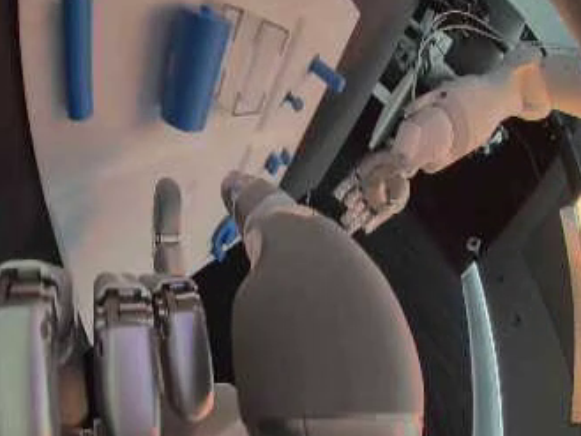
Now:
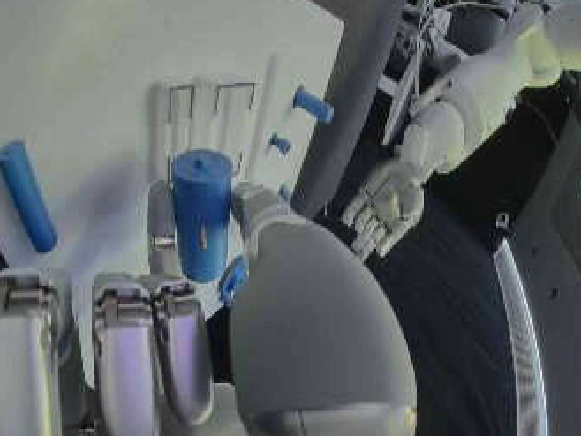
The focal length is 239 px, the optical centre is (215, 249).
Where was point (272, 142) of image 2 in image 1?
[287, 97]
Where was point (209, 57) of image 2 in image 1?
out of view
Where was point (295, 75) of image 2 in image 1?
[312, 45]
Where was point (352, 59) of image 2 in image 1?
[359, 49]
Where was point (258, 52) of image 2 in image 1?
[292, 7]
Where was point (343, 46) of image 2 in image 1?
[355, 35]
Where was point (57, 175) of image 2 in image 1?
[108, 42]
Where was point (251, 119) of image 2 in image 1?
[276, 67]
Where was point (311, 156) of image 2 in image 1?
[314, 127]
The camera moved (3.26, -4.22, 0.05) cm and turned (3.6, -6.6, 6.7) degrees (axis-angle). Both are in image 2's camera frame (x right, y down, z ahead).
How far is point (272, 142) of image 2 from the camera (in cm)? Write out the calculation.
Same point in image 1: (287, 97)
Lens distortion: too large to triangulate
Estimated depth ≈ 24.4 cm
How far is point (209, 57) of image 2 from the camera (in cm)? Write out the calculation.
Same point in image 1: out of view, so can't triangulate
Estimated depth ≈ 14.1 cm
